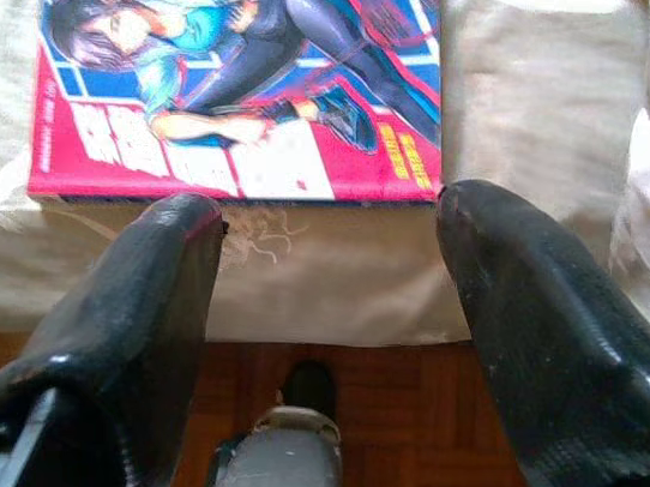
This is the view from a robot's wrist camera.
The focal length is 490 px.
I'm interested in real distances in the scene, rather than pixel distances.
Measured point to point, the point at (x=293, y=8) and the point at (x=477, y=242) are 20.7 centimeters apart.
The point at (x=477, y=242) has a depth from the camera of 8.2 centimeters.
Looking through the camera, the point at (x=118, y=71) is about 24.5 centimeters away.
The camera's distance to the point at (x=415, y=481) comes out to 66.6 centimeters.
